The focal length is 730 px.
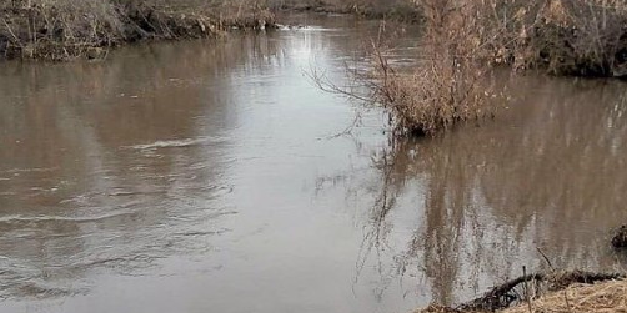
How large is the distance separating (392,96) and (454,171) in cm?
201

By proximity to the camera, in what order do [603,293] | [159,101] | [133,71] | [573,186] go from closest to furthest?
[603,293] < [573,186] < [159,101] < [133,71]

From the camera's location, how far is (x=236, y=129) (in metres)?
12.4

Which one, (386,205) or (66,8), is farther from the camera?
(66,8)

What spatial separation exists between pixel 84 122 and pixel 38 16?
38.3 ft

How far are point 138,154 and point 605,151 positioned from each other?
6817 millimetres

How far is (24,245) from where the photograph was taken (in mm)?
7044

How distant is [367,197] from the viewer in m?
8.67

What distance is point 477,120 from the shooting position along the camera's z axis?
1228 centimetres

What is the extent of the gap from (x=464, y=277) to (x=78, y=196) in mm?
4644

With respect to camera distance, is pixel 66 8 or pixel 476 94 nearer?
pixel 476 94

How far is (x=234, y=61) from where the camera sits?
23.4m

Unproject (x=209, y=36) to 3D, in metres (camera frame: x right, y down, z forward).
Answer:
(-4.61, -5.31, 32.56)

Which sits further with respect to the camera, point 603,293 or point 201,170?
point 201,170

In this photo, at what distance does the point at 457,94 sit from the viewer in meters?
11.8

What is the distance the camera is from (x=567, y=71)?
60.2 ft

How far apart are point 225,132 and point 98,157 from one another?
242cm

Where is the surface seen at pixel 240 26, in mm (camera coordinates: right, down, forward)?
(-3739, -6664, 37662)

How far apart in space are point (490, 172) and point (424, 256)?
314 centimetres

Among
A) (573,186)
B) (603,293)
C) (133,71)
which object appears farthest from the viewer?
(133,71)

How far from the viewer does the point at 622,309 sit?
4.06 metres

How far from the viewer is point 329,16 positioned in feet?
158

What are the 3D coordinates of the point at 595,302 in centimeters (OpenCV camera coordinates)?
(169, 88, 434)
